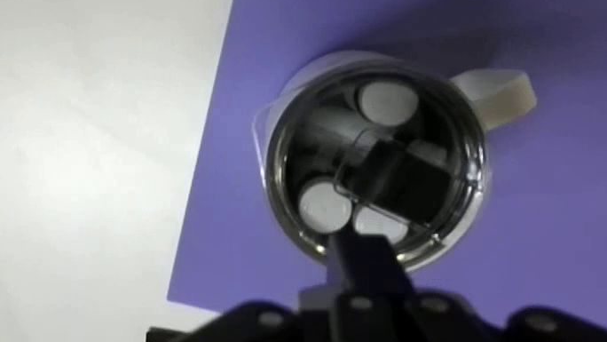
From where the camera sits, does the surface at column 437, row 310 lie nearer than the lid at column 329, row 129?
yep
Range to the surface at column 23, row 136?
34.5 cm
Estimate the true distance between the surface at column 437, row 310 and the lid at column 329, row 129.
13.1 cm
Compute the norm of the vector from the surface at column 602, row 300 to the surface at column 349, row 49.
19.8 cm
How much distance lies between the surface at column 190, row 265 and the surface at column 453, row 208, point to point?
16.5 cm
Is the surface at column 453, row 208 or is the surface at column 190, row 265 the farther one from the camera?
the surface at column 190, row 265
Can you tell if the surface at column 602, row 300 is more than 20 cm away from the camera?
yep
Is the surface at column 346, row 195 nearer than 10 cm to the camera or not?
nope
